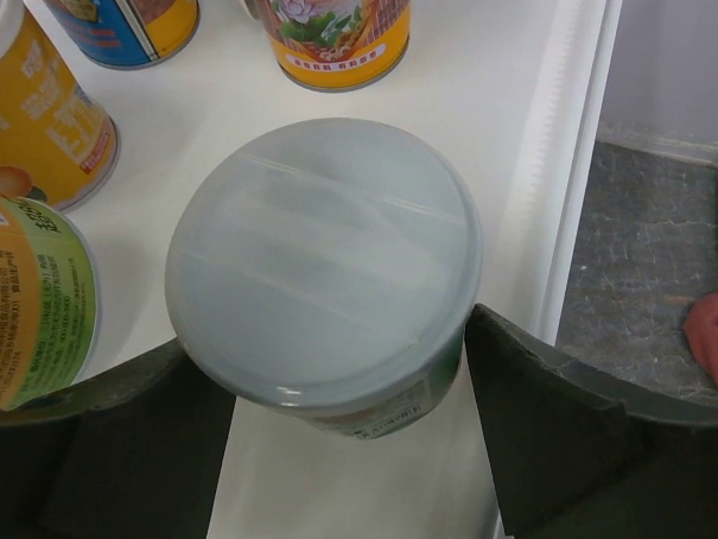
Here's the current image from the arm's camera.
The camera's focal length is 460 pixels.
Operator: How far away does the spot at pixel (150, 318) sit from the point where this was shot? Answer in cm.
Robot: 16.7
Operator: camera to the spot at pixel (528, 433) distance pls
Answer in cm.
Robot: 9.2
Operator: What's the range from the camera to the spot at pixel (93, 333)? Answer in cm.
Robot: 14.3
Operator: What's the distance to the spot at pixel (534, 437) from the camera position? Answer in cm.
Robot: 8.9
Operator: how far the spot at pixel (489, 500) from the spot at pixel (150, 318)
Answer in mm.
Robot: 128
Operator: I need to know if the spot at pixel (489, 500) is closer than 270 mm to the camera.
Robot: yes
